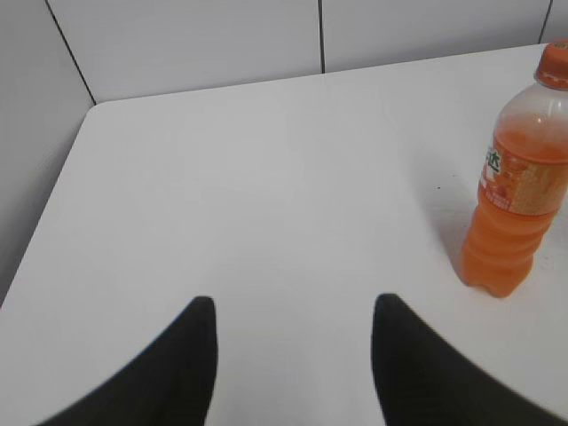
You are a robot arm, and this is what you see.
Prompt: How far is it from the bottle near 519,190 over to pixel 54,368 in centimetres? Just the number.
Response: 40.1

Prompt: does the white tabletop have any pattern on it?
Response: No, it looks plain white with no obvious pattern.

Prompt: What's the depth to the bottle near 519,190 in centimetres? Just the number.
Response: 30.7

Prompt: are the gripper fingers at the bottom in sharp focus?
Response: No, the dark gripper fingers look blurry.

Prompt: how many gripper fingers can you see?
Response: Two

